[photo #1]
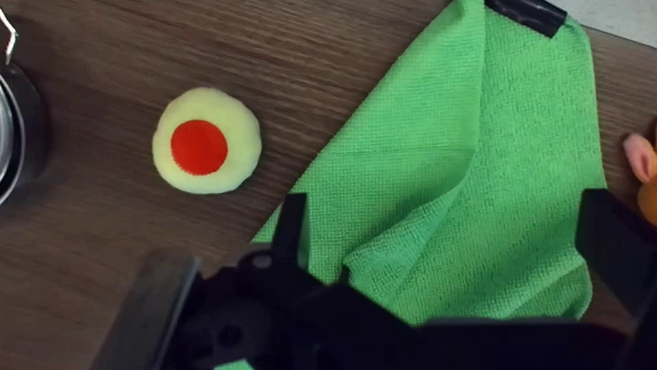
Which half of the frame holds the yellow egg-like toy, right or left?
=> Left.
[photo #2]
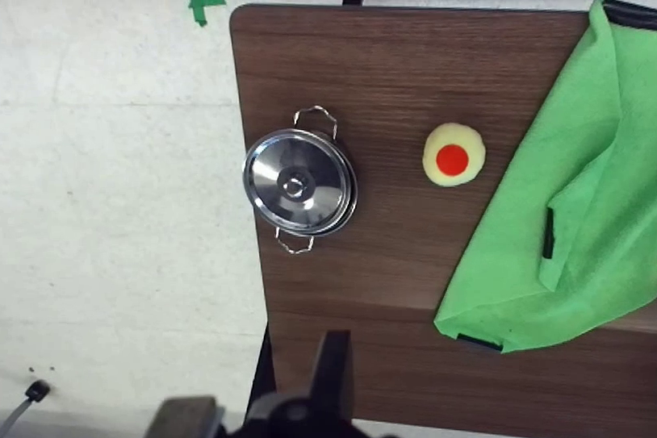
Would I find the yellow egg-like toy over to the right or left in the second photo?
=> Right.
